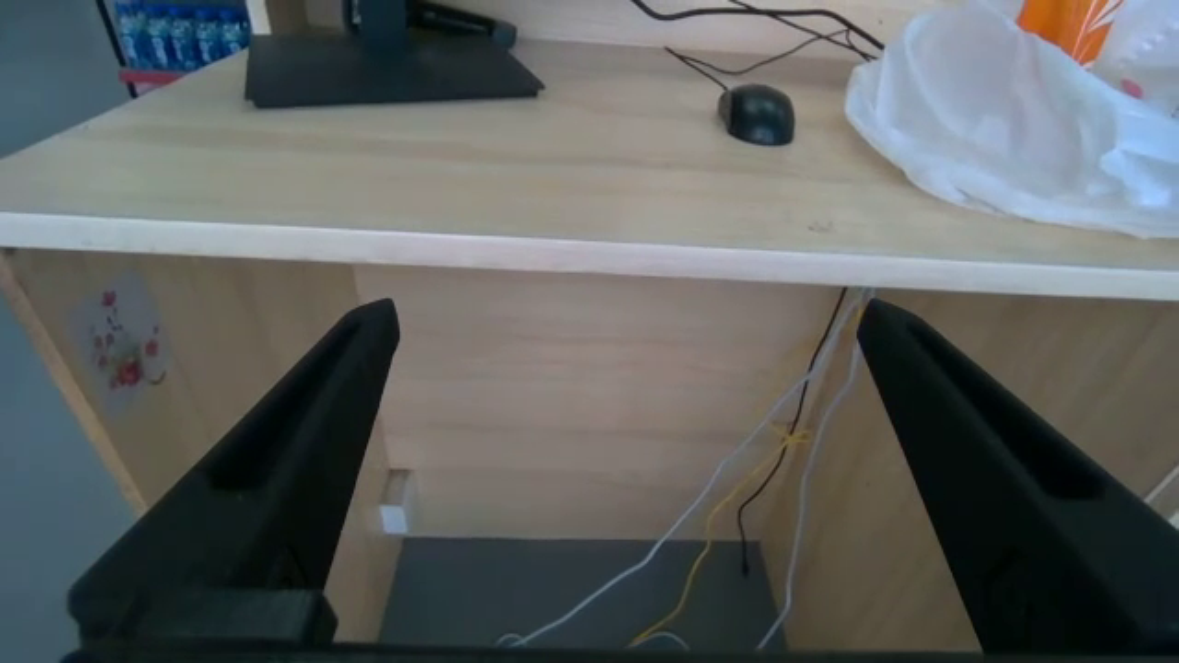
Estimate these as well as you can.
What width must the gripper clear to close on the black mouse?
5.4 centimeters

Can you tell me which is farther away, the white shopping bag near (1001, 126) or the black mouse?
the black mouse

If I'm looking through this camera, how far away is the bottle near (181, 30)?
149.2 centimeters

